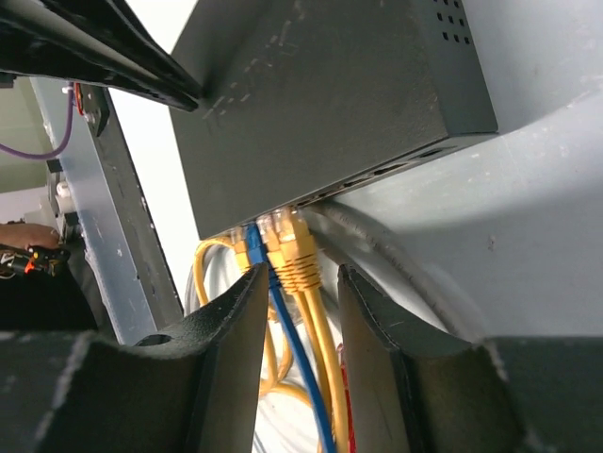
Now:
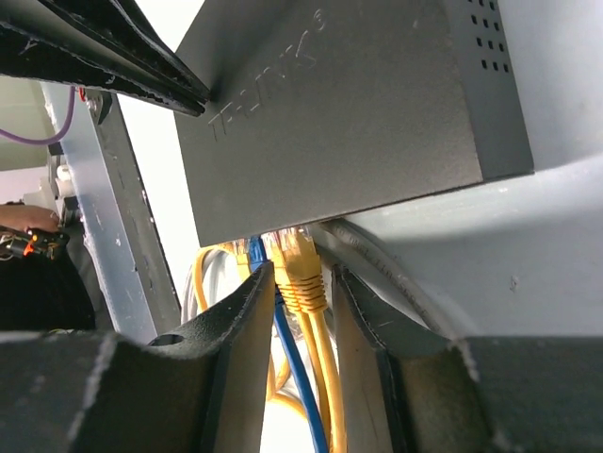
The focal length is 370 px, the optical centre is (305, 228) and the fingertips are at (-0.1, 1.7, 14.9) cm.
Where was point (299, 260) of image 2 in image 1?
[293, 240]
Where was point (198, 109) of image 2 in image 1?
[192, 104]
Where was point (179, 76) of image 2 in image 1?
[173, 73]
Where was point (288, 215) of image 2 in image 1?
[280, 196]
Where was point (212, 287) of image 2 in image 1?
[213, 284]
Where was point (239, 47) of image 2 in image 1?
[228, 44]
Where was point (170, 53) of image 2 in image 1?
[164, 53]
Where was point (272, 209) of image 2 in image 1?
[265, 193]
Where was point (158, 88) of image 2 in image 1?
[154, 84]
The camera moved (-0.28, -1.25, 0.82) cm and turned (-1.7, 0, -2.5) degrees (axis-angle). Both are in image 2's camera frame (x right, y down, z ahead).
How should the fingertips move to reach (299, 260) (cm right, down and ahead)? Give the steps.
Same point in image 1: (293, 240)
Lens distortion: small
Corrected for the turn = (293, 240) rotated by (1.7, 0, 2.5) degrees = (293, 228)
Disparity in y = 228 - 260 = -32 px
Pixels from centre = 228 - 228 = 0 px
Depth = (focal length · move down - pixels from centre · move ahead) / disparity = (370 · (-1.25) - 0 · 0.82) / (-32) = (-462.5 - 0) / (-32) = -462.5 / (-32) = 14.5 cm
Right of the camera = (x - centre x) · depth / focal length = (299 - 305) · 14.5 / 370 = -0.2 cm
Down from the camera = (y - centre y) · depth / focal length = (260 - 228) · 14.5 / 370 = 1.3 cm
From the fingertips = (right, down, depth) - fingertips = (-0.2, 1.3, 14.5) - (-0.1, 1.7, 14.9) = (-0.1, -0.4, -0.4) cm
Would closing now pinch that exact spot? yes
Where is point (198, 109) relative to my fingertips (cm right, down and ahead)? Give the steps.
Same point in image 1: (192, 104)
Lens distortion: small
Corrected for the turn = (192, 104) rotated by (1.7, 0, 2.5) degrees = (197, 87)
Disparity in y = 87 - 109 = -22 px
Pixels from centre = 87 - 228 = -141 px
Depth = (focal length · move down - pixels from centre · move ahead) / disparity = (370 · (-1.25) - (-141) · 0.82) / (-22) = (-462.5 - (-115.62)) / (-22) = -346.88 / (-22) = 15.8 cm
Right of the camera = (x - centre x) · depth / focal length = (198 - 305) · 15.8 / 370 = -4.6 cm
Down from the camera = (y - centre y) · depth / focal length = (109 - 228) · 15.8 / 370 = -5.1 cm
From the fingertips = (right, down, depth) - fingertips = (-4.6, -5.1, 15.8) - (-0.1, 1.7, 14.9) = (-4.5, -6.8, 0.9) cm
Would closing now pinch that exact spot? no
